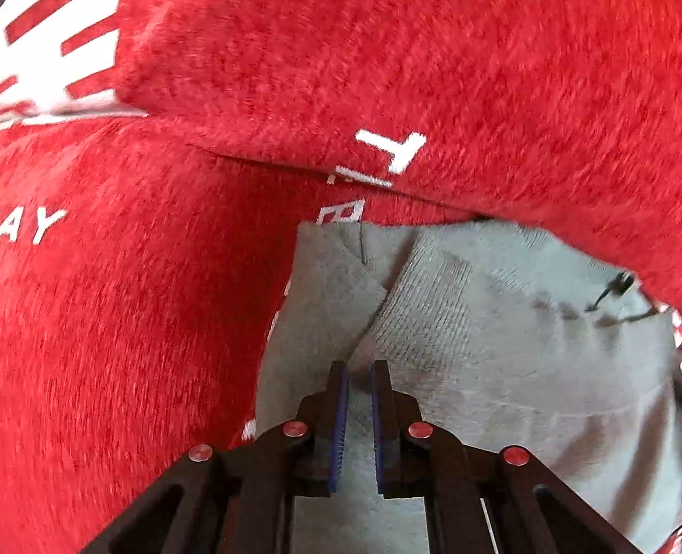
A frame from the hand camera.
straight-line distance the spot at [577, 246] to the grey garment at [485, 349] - 0.14 m
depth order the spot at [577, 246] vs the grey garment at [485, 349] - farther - the spot at [577, 246]
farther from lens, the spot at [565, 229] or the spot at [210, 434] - the spot at [565, 229]
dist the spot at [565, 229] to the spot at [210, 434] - 0.27 m
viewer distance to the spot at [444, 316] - 0.16 m
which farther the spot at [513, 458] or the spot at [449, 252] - the spot at [449, 252]
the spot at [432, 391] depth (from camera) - 0.14 m
